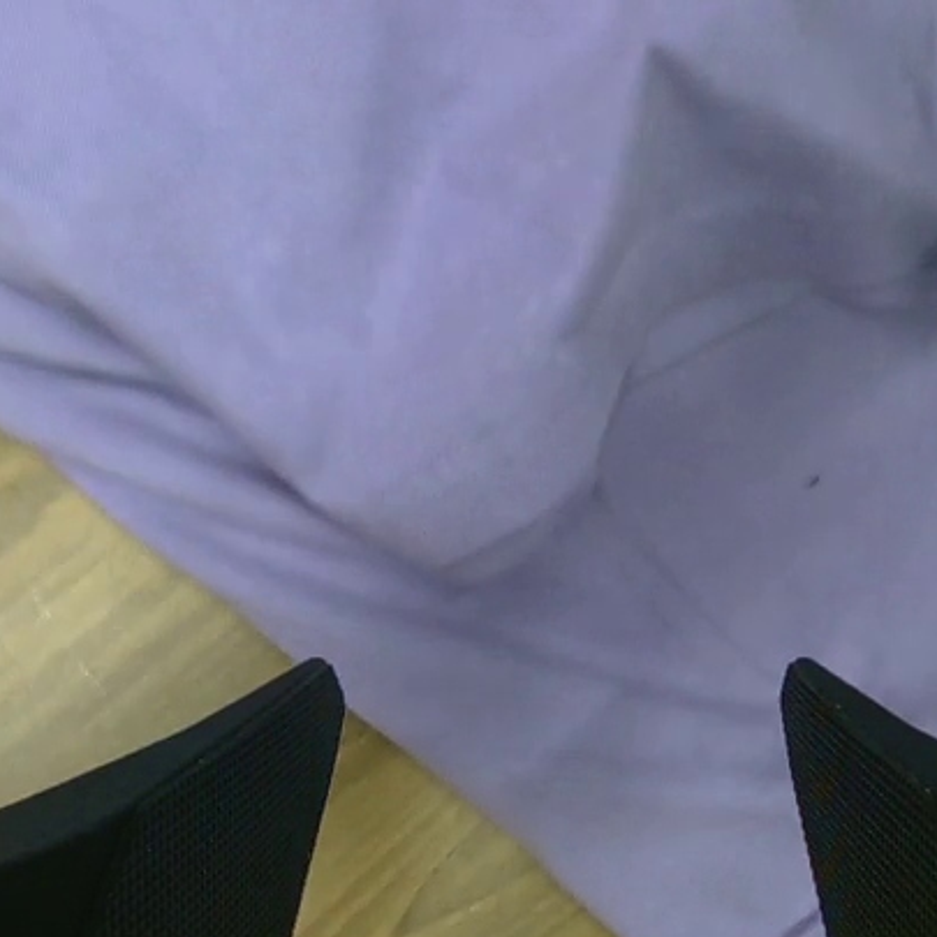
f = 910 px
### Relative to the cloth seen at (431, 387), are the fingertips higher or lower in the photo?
lower

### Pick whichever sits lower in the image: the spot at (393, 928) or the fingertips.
the spot at (393, 928)

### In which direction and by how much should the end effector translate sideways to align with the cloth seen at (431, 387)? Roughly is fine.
left by 3 centimeters

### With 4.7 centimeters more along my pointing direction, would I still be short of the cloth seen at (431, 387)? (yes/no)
yes

